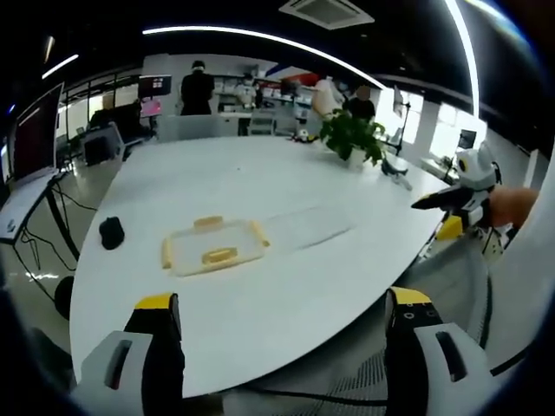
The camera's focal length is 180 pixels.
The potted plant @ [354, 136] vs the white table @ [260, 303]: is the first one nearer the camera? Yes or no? no
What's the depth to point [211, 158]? about 0.739 metres
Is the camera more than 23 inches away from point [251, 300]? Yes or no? no
